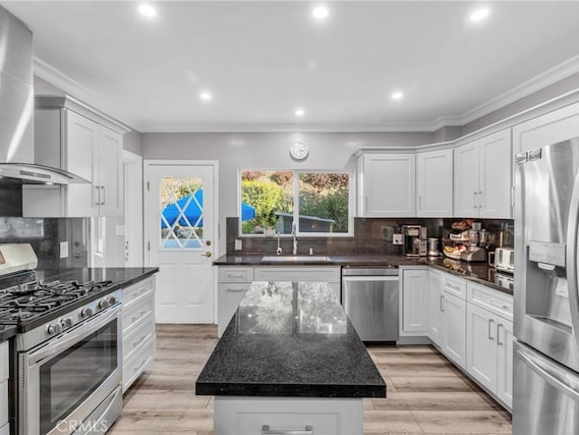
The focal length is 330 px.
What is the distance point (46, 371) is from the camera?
155 centimetres

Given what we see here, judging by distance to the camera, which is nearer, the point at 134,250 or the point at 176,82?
the point at 176,82

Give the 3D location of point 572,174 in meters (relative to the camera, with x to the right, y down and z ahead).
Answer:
(1.31, -0.20, 1.52)

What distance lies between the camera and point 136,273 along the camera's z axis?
265 cm

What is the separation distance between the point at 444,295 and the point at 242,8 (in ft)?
9.55

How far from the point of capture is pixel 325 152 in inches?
168

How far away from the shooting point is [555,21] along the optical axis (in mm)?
1924

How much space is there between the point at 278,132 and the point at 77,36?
8.13ft

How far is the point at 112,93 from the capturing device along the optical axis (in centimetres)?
309

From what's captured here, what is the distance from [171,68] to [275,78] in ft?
2.69

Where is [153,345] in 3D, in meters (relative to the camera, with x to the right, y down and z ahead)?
(-1.21, 1.14, 2.92)

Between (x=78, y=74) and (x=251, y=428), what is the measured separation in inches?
115

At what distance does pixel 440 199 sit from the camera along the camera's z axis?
145 inches

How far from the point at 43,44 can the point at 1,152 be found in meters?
0.94

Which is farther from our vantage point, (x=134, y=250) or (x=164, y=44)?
(x=134, y=250)

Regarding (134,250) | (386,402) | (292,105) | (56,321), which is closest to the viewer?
(56,321)

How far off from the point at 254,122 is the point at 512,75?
8.64ft

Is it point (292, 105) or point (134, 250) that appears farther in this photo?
point (134, 250)

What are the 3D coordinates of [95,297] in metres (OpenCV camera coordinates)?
(-1.15, 0.47, 1.94)

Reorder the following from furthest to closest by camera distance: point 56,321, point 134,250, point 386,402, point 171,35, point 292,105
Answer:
point 134,250 > point 292,105 > point 386,402 > point 171,35 > point 56,321

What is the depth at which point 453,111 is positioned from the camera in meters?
3.67

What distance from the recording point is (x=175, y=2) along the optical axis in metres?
1.76

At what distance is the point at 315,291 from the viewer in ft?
6.92
